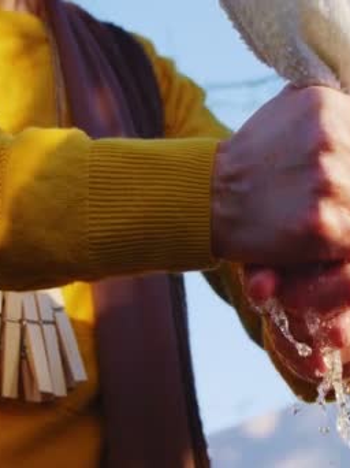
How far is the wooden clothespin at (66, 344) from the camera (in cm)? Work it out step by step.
Edges: (54, 289), (78, 384)
Physical size ≈ 9.2 cm
Apparent size = sqrt((78 - 54)^2 + (384 - 289)^2) = 98 px
Focal length ≈ 1100 px
Distance from the camera = focal length * physical size / apparent size = 1100 * 9.2 / 98 = 103.3 cm
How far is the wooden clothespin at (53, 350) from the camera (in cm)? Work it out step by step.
Edges: (42, 291), (60, 396)
Physical size ≈ 9.9 cm
Apparent size = sqrt((60 - 42)^2 + (396 - 291)^2) = 107 px
Distance from the camera = focal length * physical size / apparent size = 1100 * 9.9 / 107 = 101.8 cm
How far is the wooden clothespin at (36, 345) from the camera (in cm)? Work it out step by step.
Edges: (24, 294), (44, 396)
Physical size ≈ 9.5 cm
Apparent size = sqrt((44 - 24)^2 + (396 - 294)^2) = 104 px
Distance from the camera = focal length * physical size / apparent size = 1100 * 9.5 / 104 = 100.5 cm
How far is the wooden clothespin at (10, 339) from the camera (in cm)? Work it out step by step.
Edges: (12, 292), (9, 398)
Physical size ≈ 9.8 cm
Apparent size = sqrt((12 - 9)^2 + (398 - 292)^2) = 106 px
Distance from the camera = focal length * physical size / apparent size = 1100 * 9.8 / 106 = 101.7 cm
